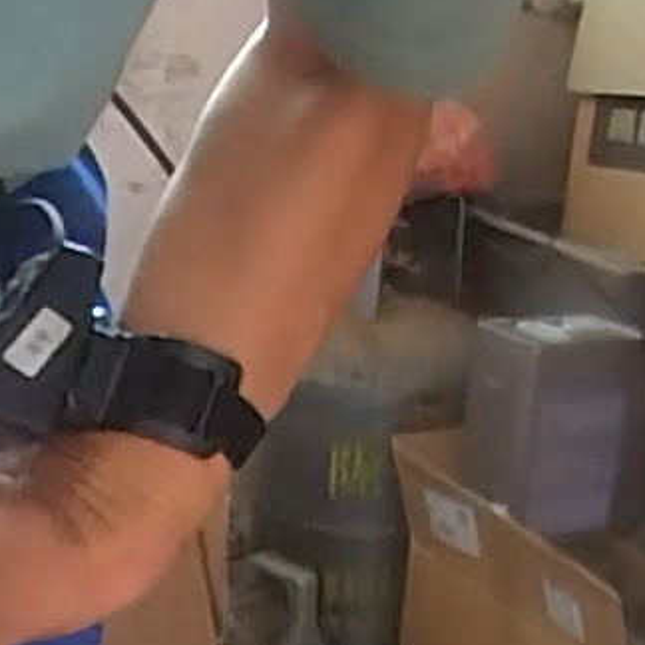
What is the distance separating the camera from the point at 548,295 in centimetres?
146.4

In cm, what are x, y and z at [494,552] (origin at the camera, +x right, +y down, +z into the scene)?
(16.2, 21.6, 108.3)

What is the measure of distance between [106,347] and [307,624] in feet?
3.193

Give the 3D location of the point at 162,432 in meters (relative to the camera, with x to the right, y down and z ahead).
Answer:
(-0.055, 0.039, 0.415)

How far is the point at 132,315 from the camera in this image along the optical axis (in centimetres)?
42.8

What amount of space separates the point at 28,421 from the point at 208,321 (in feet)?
0.223

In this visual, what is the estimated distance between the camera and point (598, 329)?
4.063 ft

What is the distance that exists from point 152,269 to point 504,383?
809 mm

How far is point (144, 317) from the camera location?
1.400 feet

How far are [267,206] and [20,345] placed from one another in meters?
0.096

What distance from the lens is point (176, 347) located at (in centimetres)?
41.1

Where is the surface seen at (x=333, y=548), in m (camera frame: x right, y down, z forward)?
(0.015, 0.283, 1.462)

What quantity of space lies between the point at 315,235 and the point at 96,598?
14.4 cm

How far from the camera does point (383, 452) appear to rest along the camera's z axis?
1371 mm

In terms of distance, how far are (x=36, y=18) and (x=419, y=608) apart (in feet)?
3.486

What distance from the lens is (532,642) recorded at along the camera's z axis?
1082 millimetres

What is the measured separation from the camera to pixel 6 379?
1.296 feet

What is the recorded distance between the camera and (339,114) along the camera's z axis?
0.417 metres
